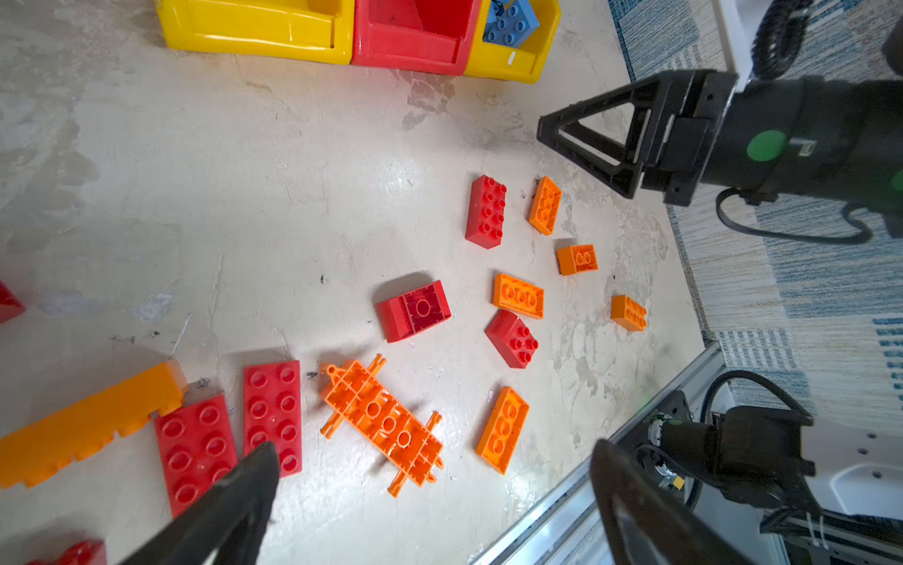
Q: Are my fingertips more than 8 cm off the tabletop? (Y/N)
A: Y
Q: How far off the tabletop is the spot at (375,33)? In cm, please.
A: about 4.7 cm
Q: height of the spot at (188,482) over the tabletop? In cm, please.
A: about 2.0 cm
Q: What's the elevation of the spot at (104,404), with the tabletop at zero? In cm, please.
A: about 3.1 cm
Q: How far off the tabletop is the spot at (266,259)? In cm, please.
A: about 0.0 cm
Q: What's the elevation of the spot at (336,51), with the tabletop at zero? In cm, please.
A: about 3.7 cm
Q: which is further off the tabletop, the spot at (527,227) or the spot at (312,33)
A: the spot at (312,33)
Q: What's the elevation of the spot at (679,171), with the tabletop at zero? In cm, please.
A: about 16.8 cm
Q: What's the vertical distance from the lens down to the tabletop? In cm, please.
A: about 24.6 cm
